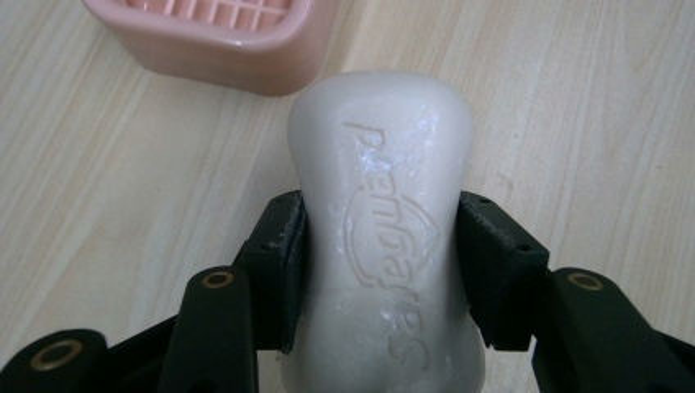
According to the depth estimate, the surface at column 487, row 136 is 14.9 cm from the camera.
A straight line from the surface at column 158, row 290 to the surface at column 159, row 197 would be 3.7 cm long.
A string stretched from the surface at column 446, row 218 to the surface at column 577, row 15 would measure 14.3 cm.
